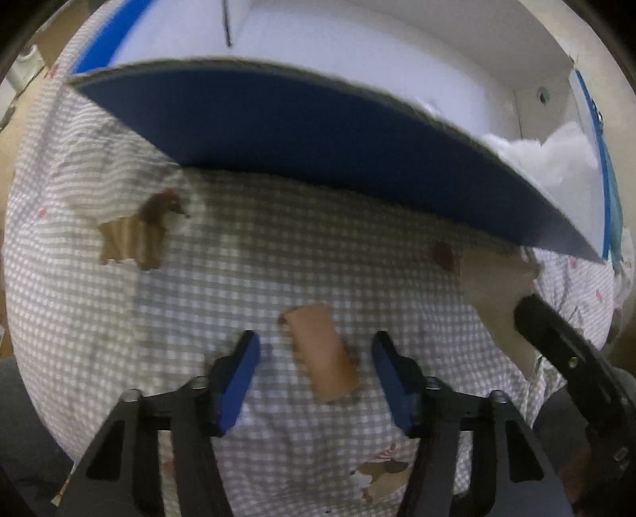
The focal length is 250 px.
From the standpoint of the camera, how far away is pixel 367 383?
124 millimetres

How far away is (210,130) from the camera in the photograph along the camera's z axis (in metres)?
0.07

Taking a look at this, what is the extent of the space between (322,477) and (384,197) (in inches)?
6.88

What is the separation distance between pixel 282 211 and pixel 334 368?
0.09m

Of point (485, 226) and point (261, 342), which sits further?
point (485, 226)

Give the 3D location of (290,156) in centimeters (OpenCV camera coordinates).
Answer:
(-1.1, -4.9, 9.7)

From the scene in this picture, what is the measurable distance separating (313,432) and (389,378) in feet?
0.18

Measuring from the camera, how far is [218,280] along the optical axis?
0.12 metres

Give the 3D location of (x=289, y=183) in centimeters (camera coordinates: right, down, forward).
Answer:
(-1.5, -5.2, 14.0)

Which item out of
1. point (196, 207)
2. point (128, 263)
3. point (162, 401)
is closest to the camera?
point (162, 401)

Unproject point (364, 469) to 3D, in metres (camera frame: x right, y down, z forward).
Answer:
(0.029, 0.120, 0.109)

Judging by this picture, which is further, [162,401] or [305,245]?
[305,245]

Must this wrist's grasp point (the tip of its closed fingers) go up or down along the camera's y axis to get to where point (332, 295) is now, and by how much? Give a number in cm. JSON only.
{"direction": "up", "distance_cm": 2.1}

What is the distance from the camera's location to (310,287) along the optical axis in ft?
0.44

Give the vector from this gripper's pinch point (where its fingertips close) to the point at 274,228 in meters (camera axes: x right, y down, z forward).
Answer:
(-0.023, -0.058, 0.003)

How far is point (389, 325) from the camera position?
0.14 m

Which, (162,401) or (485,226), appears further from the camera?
(485,226)

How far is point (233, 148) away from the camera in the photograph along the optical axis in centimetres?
9.4

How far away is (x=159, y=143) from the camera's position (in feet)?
0.29

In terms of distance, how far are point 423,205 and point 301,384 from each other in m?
0.13

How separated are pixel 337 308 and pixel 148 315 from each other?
10.2cm

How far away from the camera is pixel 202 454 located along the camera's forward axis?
47mm

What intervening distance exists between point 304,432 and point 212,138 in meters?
0.14

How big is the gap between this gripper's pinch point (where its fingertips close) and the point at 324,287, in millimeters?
27

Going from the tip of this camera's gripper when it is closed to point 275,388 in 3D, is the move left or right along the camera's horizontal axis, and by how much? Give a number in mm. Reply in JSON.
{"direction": "left", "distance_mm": 19}

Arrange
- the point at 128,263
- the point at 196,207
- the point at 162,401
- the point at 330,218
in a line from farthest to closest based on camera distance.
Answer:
the point at 330,218 > the point at 196,207 > the point at 128,263 > the point at 162,401

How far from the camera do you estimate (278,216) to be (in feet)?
0.44
